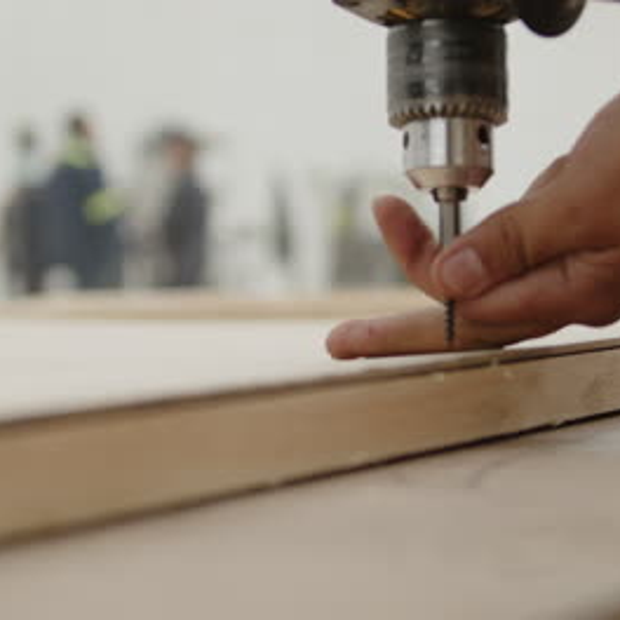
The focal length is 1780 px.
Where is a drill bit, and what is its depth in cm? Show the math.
Pixel: (445, 238)
Edges: (449, 189), (449, 348)
Size in pixels = 348 - 189 = 159 px
Physical size ≈ 6.3 cm
Depth = focal length · physical size / size in pixels = 1780 · 6.3 / 159 = 70.5 cm
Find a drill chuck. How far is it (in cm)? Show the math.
Pixel: (447, 99)
Edges: (445, 19), (449, 186)
Size in pixels = √((449 - 445)² + (186 - 19)²) = 167 px
Physical size ≈ 6.3 cm
Depth = focal length · physical size / size in pixels = 1780 · 6.3 / 167 = 67.1 cm
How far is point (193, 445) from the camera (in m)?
0.58
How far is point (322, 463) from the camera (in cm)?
61.1
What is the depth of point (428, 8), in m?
0.67
